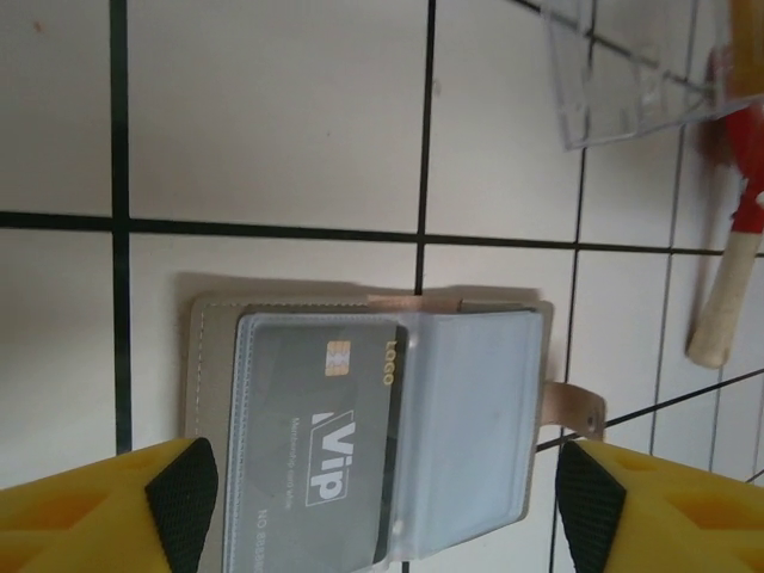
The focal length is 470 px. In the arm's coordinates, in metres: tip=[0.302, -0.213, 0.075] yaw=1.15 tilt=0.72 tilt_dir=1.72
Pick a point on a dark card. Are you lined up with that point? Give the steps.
Dark card: at (316, 454)
Going straight down, the gripper lands at: (271, 390)
Error right in the image ≈ 0.015 m
Error up in the image ≈ -0.023 m
Image right, in the arm's axes = (cos(yaw), sin(yaw)) = (cos(1.15), sin(1.15)) = (0.408, 0.913)
Image up, in the arm's axes = (-sin(yaw), cos(yaw)) = (-0.913, 0.408)
Move = error right × image right + error up × image up = 0.015 × (0.408, 0.913) + (-0.023) × (-0.913, 0.408) = (0.027, 0.004) m
Goal = tip + move = (0.302, -0.213) + (0.027, 0.004) = (0.329, -0.209) m
Length of the move = √(0.027² + 0.004²) = 0.027 m
Lined up (within 0.02 m)? 0.027 ≥ 0.02, so no
